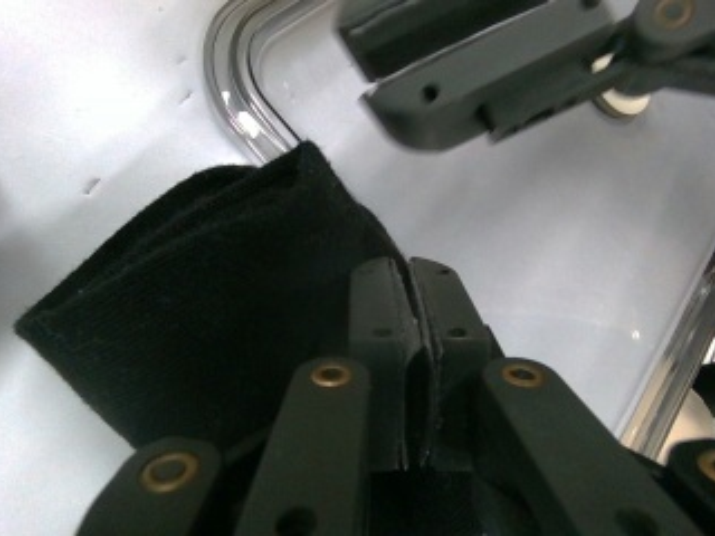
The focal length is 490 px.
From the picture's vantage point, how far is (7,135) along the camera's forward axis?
0.365 ft

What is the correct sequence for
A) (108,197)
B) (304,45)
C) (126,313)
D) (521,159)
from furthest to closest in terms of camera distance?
(521,159) → (304,45) → (108,197) → (126,313)

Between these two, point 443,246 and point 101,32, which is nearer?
point 101,32

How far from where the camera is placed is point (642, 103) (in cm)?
20.8

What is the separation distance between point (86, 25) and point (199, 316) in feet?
0.315

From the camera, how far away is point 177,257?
7.2cm

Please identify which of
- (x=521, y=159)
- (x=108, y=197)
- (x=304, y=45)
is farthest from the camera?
(x=521, y=159)

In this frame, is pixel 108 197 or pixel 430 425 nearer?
pixel 430 425

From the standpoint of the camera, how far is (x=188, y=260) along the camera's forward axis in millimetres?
73

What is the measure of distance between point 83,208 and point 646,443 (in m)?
0.192

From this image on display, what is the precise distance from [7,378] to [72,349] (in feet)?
0.167

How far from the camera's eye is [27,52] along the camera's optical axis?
0.381 feet

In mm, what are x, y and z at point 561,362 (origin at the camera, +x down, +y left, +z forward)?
(33, -70, 166)

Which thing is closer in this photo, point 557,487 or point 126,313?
point 557,487

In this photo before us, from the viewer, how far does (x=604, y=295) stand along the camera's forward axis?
18.2 cm

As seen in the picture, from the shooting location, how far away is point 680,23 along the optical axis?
3.12 inches

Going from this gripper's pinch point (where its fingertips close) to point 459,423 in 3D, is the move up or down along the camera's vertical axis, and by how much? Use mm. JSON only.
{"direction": "down", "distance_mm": 17}

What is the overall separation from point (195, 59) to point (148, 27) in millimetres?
14

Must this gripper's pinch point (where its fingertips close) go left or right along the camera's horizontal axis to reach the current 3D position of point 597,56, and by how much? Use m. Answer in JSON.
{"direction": "right", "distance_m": 0.035}

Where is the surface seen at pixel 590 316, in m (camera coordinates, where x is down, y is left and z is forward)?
(0.018, -0.085, 0.177)

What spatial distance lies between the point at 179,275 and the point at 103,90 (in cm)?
7.7

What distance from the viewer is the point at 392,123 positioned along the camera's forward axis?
9.1cm

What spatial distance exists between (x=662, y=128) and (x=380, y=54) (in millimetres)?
178

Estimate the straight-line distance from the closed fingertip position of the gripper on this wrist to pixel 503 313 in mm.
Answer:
62

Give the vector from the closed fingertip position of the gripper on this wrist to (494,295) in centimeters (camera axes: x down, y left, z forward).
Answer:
(0.2, -3.7, 4.7)

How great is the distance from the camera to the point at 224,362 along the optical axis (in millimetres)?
77

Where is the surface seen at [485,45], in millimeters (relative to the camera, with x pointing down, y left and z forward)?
(-39, -22, 85)
